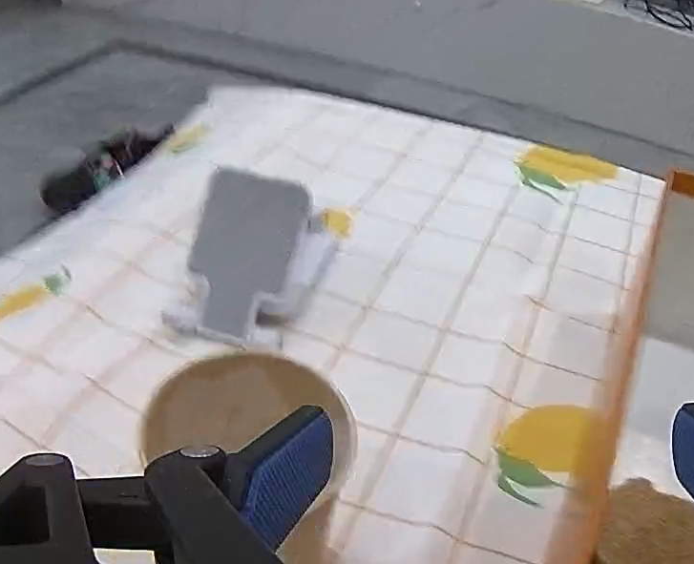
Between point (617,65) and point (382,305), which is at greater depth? point (617,65)
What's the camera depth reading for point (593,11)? around 1.48 meters
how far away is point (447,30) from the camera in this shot around 1.65 meters
